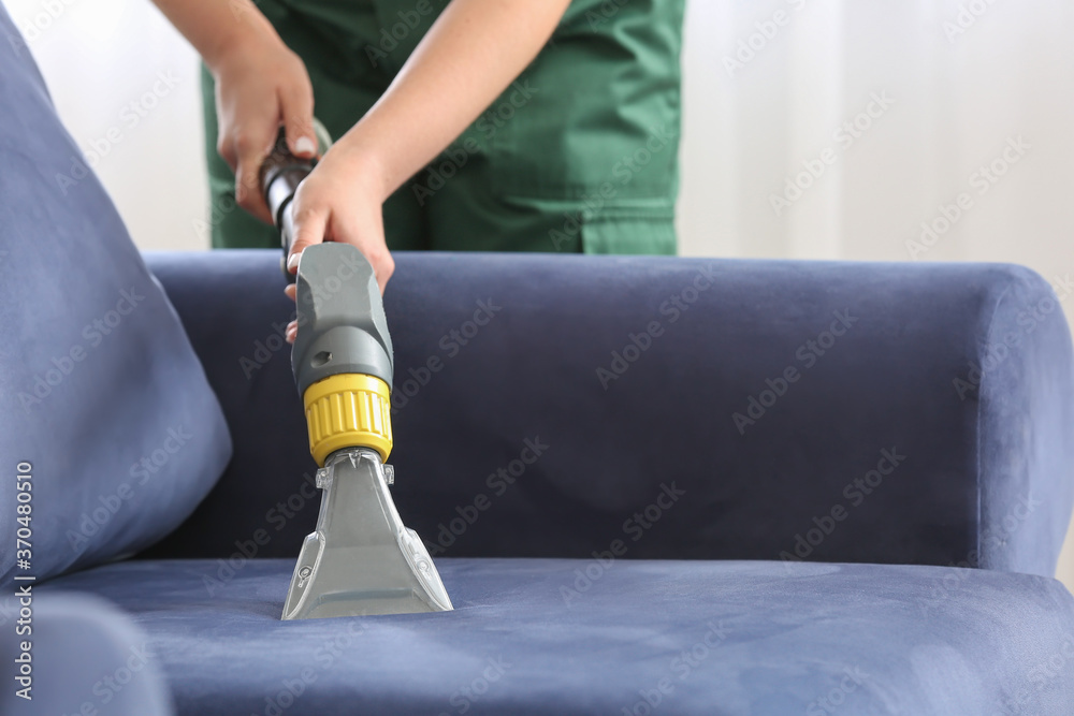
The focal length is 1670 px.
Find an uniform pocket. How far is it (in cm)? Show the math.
Pixel: (629, 231)
Edges: (581, 232), (673, 231)
Apparent span = sqrt((673 - 581)^2 + (232 - 231)^2) = 92 px
Physical span ≈ 9.6 cm
Depth = focal length * physical span / apparent span = 1670 * 9.6 / 92 = 174.3 cm
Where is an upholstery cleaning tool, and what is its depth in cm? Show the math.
Pixel: (347, 430)
Edges: (282, 134), (373, 611)
Apparent span = sqrt((373 - 282)^2 + (611 - 134)^2) = 486 px
Physical span ≈ 32.2 cm
Depth = focal length * physical span / apparent span = 1670 * 32.2 / 486 = 110.6 cm
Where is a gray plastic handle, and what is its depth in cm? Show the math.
Pixel: (339, 317)
Edges: (331, 242), (345, 371)
Apparent span = sqrt((345 - 331)^2 + (371 - 242)^2) = 130 px
Physical span ≈ 8.9 cm
Depth = focal length * physical span / apparent span = 1670 * 8.9 / 130 = 114.3 cm
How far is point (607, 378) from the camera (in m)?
1.384
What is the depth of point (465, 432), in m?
1.407
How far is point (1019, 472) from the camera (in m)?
1.310
